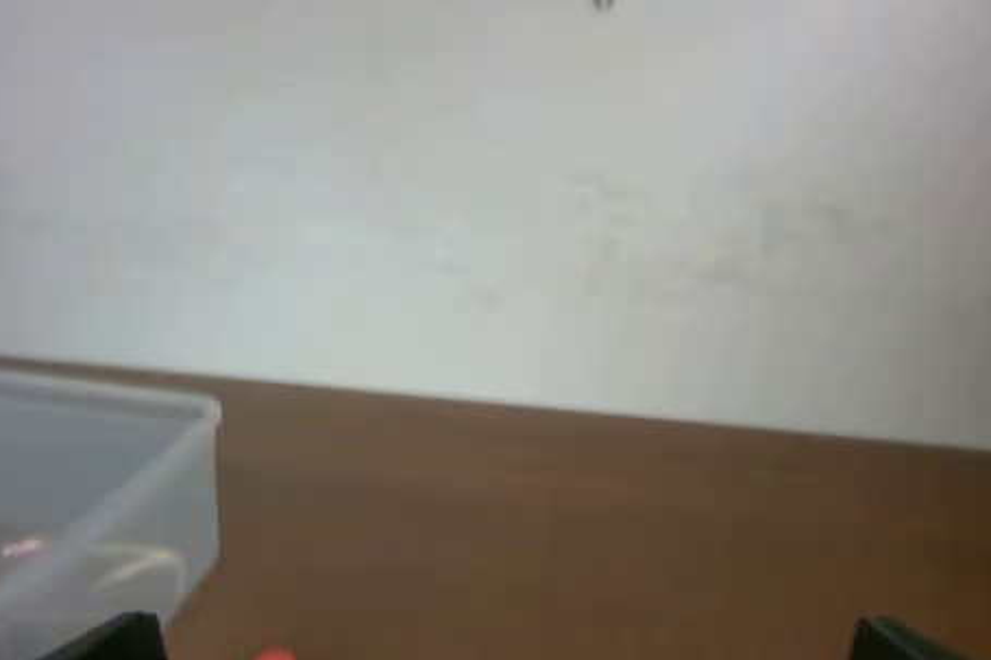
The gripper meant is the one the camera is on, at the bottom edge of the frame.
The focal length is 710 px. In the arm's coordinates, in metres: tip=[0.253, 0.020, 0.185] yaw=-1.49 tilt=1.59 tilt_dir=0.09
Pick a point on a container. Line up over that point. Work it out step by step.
Container: at (14, 486)
Spot straight below the gripper: below the picture
Offset right in the picture ≈ -0.280 m
Offset up in the picture ≈ 0.280 m
Picture right, in the arm's axes = (cos(yaw), sin(yaw)) = (cos(-1.49), sin(-1.49)) = (0.081, -0.997)
Picture up, in the arm's axes = (-sin(yaw), cos(yaw)) = (0.997, 0.081)
Move = offset right × picture right + offset up × picture up = -0.280 × (0.081, -0.997) + 0.280 × (0.997, 0.081) = (0.256, 0.302) m
Target = tip + move = (0.253, 0.020) + (0.256, 0.302) = (0.509, 0.322) m
Distance to move = √(0.256² + 0.302²) = 0.396 m
Lined up already (within 0.02 m)? 0.396 ≥ 0.02, so no
